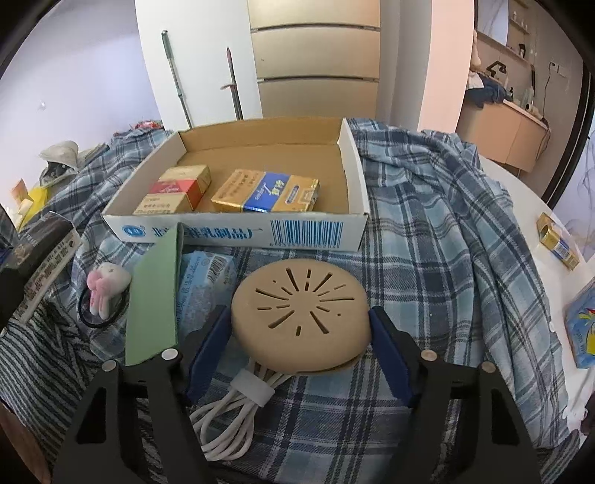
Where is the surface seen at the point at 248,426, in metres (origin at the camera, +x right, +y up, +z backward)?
(-0.025, -0.092, -0.090)

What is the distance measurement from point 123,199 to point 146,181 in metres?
0.05

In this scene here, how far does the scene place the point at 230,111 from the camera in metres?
1.35

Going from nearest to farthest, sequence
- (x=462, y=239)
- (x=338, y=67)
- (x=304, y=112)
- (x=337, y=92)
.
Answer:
1. (x=462, y=239)
2. (x=338, y=67)
3. (x=337, y=92)
4. (x=304, y=112)

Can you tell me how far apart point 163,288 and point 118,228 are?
0.11 meters

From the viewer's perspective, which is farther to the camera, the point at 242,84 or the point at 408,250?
the point at 242,84

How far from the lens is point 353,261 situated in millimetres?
170

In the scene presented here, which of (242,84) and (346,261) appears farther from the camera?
(242,84)

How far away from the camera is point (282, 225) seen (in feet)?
0.51

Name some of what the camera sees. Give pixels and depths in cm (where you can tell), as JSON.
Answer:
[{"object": "gold pack", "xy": [558, 240]}, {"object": "pink bunny hair tie", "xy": [106, 288]}, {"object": "green card", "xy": [154, 298], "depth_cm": 12.4}, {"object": "coiled white cable", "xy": [231, 416]}, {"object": "blue packet", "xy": [206, 273], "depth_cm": 13.3}, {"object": "blue-and-gold pack", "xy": [266, 191], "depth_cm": 19.6}]

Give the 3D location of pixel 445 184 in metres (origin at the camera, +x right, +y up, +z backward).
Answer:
(0.160, 0.069, -0.201)

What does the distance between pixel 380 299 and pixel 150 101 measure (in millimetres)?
3652

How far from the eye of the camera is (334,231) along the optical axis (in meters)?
0.16

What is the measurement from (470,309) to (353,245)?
0.10 meters

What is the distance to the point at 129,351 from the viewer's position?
11.8 cm

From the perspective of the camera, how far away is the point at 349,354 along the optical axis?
0.10m

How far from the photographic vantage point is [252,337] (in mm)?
103

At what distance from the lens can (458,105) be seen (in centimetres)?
77.3
